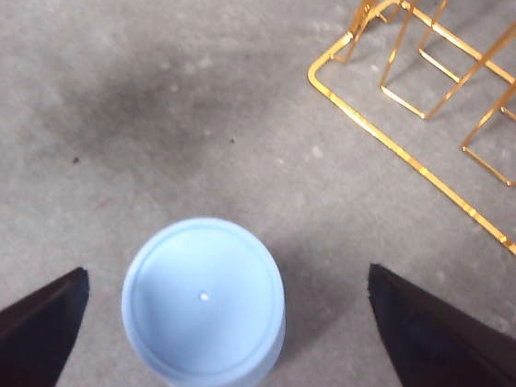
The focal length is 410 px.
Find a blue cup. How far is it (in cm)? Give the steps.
Pixel: (204, 300)
Edge pixels: (122, 309), (284, 309)
Size in the image = 284 - 122 = 162 px
True size ~ 6.9 cm
Distance = focal length * true size / size in the image = 410 * 6.9 / 162 = 17.5 cm
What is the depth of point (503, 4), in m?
0.392
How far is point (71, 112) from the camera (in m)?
0.340
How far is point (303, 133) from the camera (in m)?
0.337
